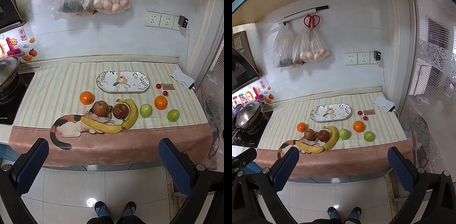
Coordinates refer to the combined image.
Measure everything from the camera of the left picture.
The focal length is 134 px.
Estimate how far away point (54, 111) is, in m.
0.593
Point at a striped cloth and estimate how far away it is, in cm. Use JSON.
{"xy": [58, 87], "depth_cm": 69.6}
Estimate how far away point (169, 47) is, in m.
0.750
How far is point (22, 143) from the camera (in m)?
0.484
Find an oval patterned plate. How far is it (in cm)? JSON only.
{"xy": [143, 85], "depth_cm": 67.5}
